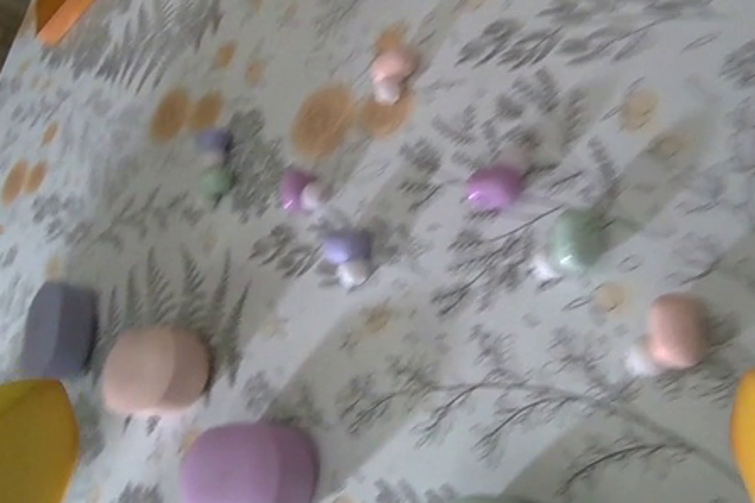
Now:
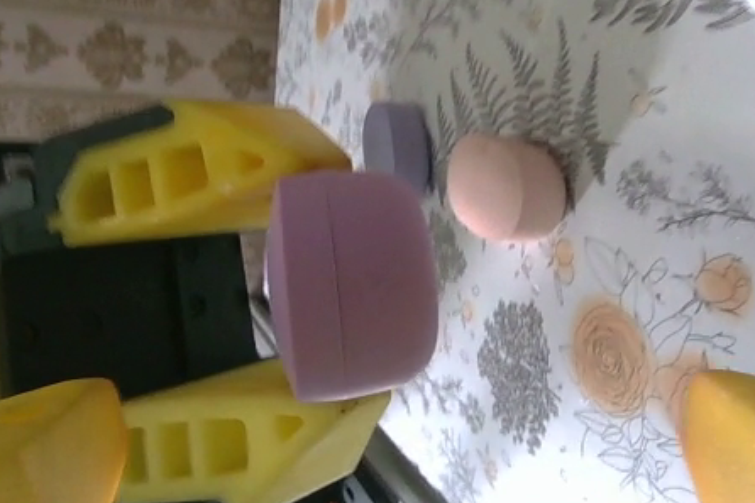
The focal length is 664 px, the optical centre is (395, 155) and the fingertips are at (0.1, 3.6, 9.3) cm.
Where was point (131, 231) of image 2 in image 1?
out of view
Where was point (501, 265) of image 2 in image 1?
[137, 449]
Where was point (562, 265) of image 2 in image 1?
[189, 452]
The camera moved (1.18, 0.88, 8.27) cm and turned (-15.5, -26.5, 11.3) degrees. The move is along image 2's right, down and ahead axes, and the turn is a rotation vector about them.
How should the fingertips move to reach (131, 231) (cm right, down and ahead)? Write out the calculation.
Same point in image 1: out of view, so can't triangulate
Estimated depth ≈ 14.3 cm
Right of the camera = (x − centre x) × depth ÷ focal length = (131 − 395) × 14.3 ÷ 664 = -5.7 cm
Down from the camera = (y − centre y) × depth ÷ focal length = (231 − 155) × 14.3 ÷ 664 = 1.6 cm
Offset = (right, down, depth) − fingertips = (-5.7, 1.6, 14.3) − (0.1, 3.6, 9.3) = (-5.8, -2.0, 5.0) cm
Between the fingers? no
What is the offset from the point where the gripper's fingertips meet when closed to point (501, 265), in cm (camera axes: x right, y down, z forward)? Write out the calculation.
Same point in image 1: (137, 449)
Lens distortion: small, but the point shifts too little to triangulate reliably
Estimated depth ≈ 29.9 cm
Right of the camera = (x − centre x) × depth ÷ focal length = (501 − 395) × 29.9 ÷ 664 = 4.8 cm
Down from the camera = (y − centre y) × depth ÷ focal length = (265 − 155) × 29.9 ÷ 664 = 5.0 cm
Offset = (right, down, depth) − fingertips = (4.8, 5.0, 29.9) − (0.1, 3.6, 9.3) = (4.7, 1.4, 20.6) cm
Between the fingers? no
